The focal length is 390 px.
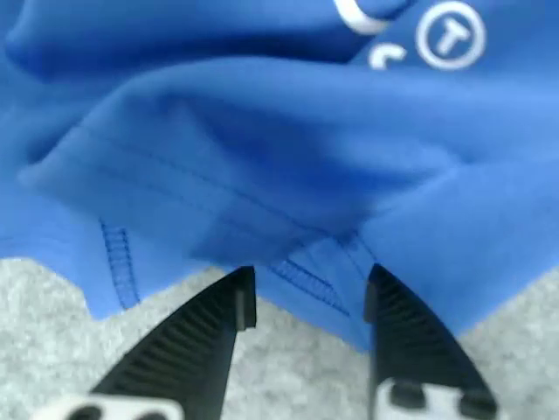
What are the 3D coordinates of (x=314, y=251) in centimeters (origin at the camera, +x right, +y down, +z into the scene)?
(1.2, 1.4, 13.5)

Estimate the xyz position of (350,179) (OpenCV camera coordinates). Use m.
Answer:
(0.023, -0.010, 0.123)

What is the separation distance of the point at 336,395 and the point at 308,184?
0.323 ft

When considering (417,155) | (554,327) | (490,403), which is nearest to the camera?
(490,403)

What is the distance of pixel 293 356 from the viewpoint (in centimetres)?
16.2

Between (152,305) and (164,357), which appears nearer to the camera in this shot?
(164,357)

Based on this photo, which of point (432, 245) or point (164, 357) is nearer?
point (164, 357)

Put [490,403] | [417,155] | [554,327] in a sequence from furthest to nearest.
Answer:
[554,327], [417,155], [490,403]

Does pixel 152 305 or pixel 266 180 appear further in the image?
pixel 152 305

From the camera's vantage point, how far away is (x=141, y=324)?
15.8cm

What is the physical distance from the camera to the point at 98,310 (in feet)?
0.45

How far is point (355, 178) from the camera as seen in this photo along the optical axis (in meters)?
0.12

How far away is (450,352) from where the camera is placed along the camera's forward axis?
0.286 ft

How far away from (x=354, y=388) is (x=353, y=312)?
0.04 m

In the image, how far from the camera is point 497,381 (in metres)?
0.16

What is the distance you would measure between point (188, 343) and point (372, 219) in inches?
2.72

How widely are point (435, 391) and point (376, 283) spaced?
45 millimetres

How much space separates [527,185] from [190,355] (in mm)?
113

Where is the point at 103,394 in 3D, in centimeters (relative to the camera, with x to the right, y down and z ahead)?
(-3.4, 3.5, 7.7)

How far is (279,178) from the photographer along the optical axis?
0.12m

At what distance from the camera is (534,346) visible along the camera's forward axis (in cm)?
15.8

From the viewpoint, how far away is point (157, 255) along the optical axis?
0.419ft

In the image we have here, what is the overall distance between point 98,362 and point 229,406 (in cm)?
5.8
